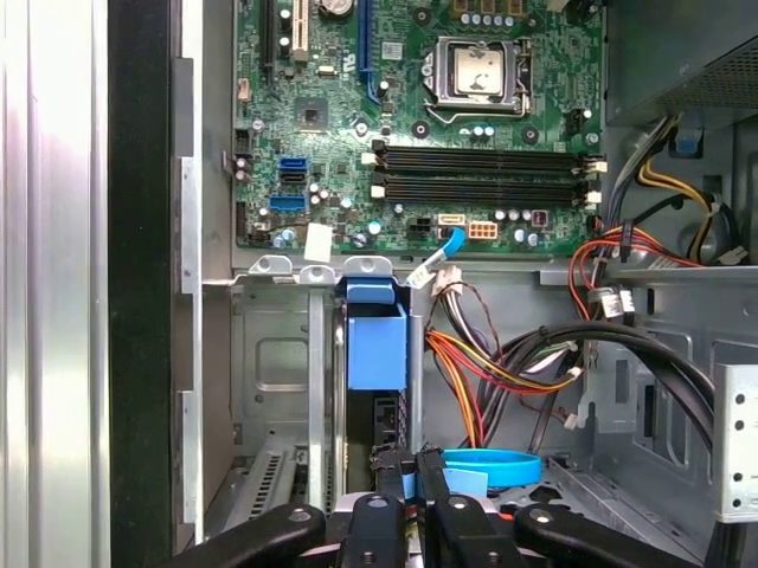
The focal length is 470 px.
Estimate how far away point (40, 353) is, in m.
0.311
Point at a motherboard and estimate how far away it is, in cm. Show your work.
Pixel: (400, 121)
Edges: (235, 127), (601, 127)
Span in pixels = 601 − 235 = 366 px
True span ≈ 25.0 cm
Distance = focal length × true span ÷ span in pixels = 470 × 25.0 ÷ 366 = 32.1 cm
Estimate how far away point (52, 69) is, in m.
0.307
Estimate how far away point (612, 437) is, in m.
0.311
